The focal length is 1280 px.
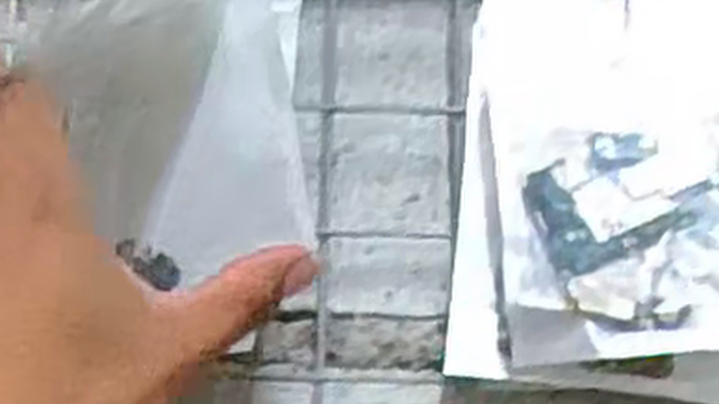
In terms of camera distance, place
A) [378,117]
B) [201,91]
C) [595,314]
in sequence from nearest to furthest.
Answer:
[595,314]
[201,91]
[378,117]

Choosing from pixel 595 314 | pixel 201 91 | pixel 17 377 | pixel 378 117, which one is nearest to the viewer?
pixel 17 377

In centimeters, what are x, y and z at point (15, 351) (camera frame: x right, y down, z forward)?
(-8.9, 3.9, 33.3)

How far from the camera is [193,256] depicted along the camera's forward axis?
1.500 ft

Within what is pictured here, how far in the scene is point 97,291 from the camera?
13.96 inches

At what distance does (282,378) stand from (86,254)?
6.22 inches

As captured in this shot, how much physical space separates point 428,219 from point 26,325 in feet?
0.741

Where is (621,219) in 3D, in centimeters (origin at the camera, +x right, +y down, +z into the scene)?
(9.1, 0.6, 44.5)

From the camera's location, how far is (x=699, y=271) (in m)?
0.439

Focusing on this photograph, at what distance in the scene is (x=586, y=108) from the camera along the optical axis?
470 mm

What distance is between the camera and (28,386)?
1.081 ft

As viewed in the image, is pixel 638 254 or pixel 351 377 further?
pixel 351 377

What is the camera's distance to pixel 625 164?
0.455 meters

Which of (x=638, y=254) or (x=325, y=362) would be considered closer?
(x=638, y=254)

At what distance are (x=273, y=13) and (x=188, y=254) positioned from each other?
3.81 inches

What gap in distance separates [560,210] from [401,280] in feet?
0.280

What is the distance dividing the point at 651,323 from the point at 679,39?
0.109 meters

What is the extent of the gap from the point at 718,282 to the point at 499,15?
0.424ft

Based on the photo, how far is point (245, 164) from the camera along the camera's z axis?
45.7cm

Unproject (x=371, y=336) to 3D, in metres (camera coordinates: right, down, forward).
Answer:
(0.005, 0.053, 0.504)

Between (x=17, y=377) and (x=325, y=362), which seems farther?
(x=325, y=362)

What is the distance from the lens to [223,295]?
38.6cm

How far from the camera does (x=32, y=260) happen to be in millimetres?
347
